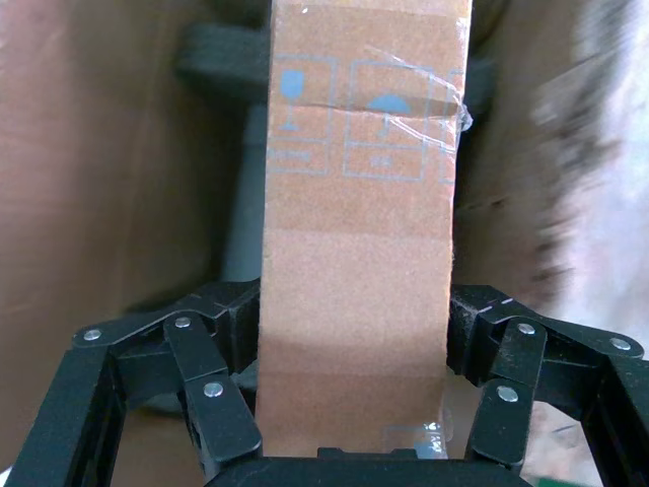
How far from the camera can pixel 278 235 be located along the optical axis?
116 millimetres

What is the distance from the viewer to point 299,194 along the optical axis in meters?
0.116

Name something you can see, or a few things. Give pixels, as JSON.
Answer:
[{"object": "box", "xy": [358, 255]}]

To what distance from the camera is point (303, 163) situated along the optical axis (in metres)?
0.116

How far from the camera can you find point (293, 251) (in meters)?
0.117
